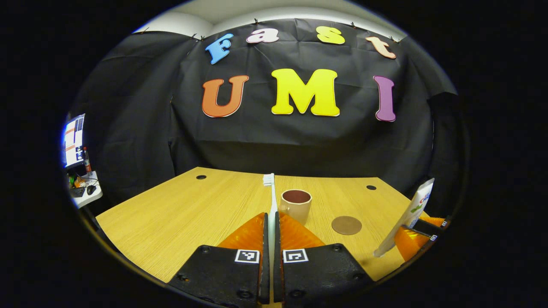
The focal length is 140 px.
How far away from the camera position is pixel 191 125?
2.199 ft

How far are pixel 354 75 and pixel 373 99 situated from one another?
0.17m

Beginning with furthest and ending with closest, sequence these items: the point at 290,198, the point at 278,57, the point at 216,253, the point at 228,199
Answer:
the point at 278,57
the point at 228,199
the point at 290,198
the point at 216,253

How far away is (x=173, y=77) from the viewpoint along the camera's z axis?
21.80 inches

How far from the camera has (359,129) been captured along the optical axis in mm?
574

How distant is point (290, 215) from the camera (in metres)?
0.28

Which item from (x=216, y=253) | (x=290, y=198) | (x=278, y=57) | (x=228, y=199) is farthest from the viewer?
(x=278, y=57)

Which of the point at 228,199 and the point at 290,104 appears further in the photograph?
the point at 290,104

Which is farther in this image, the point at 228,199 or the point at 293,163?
the point at 293,163

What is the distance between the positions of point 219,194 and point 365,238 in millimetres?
488

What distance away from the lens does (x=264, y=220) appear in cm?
12.0

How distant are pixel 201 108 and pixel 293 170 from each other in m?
0.64

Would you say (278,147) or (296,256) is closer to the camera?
(296,256)

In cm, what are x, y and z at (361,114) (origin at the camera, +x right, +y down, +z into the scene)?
(44.9, -24.7, 54.8)

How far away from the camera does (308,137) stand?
0.62 m

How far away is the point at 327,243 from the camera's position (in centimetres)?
23.4

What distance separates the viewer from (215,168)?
740 millimetres

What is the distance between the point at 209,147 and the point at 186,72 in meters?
0.60

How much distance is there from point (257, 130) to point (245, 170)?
24.9 cm

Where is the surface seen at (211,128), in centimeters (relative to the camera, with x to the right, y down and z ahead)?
(-33.0, -17.8, 67.8)

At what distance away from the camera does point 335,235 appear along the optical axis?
10.06 inches

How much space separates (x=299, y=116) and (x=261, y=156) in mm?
289

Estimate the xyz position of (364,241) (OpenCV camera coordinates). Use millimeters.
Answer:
(219, 228, 209)
